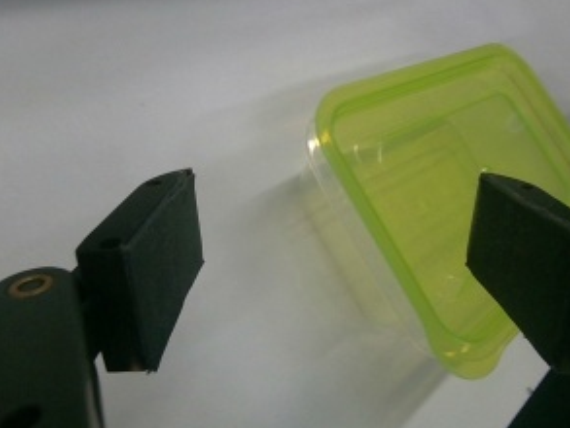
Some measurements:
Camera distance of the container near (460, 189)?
The container near (460, 189) appears at a camera distance of 9.1 inches.
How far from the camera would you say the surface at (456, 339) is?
The estimated depth of the surface at (456, 339) from the camera is 5.6 inches.
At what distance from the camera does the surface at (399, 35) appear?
From where the picture was taken, the surface at (399, 35) is about 10.5 inches away.
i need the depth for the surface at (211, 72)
The camera sees the surface at (211, 72) at a depth of 7.8 inches.
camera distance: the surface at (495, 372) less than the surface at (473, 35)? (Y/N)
Y
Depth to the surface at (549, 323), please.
The depth of the surface at (549, 323) is 3.1 inches.
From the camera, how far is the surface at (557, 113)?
From the viewpoint of this photo, the surface at (557, 113) is 8.3 inches away.
